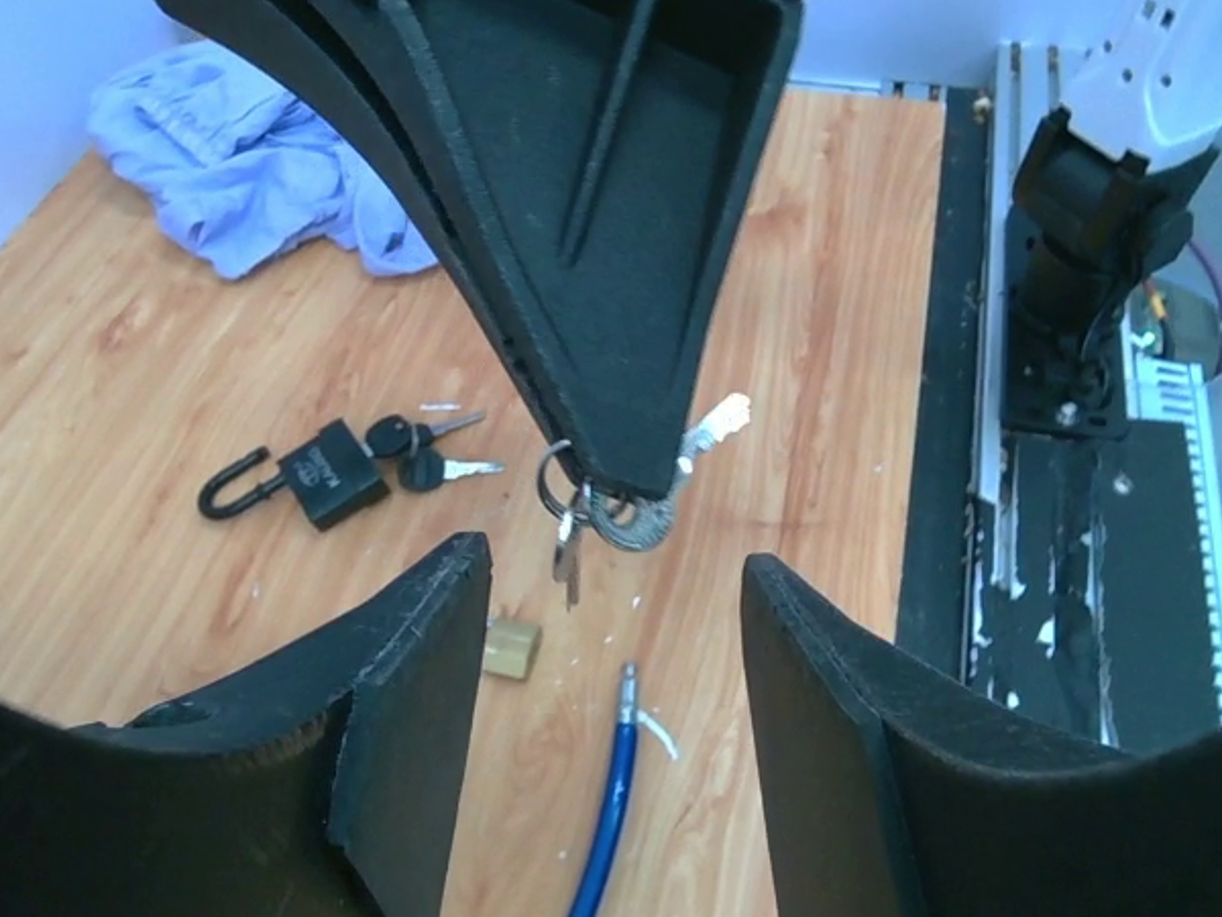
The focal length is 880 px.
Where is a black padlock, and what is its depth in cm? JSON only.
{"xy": [328, 469], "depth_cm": 51.6}
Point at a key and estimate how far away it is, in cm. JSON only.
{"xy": [400, 439], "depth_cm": 53.0}
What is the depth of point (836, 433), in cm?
53.6
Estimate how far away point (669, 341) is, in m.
0.134
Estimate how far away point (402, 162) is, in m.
0.139
